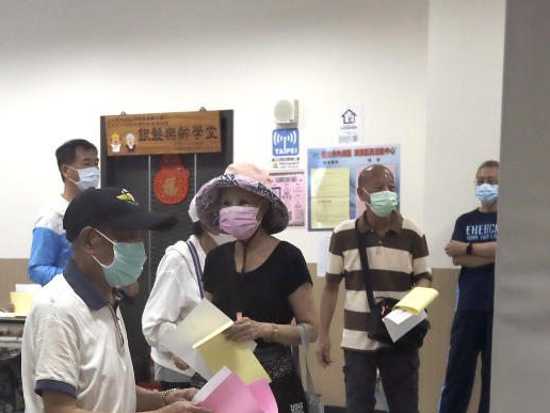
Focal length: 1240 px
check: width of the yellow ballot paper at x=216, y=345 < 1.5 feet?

Yes.

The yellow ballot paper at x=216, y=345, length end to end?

1.1 feet.

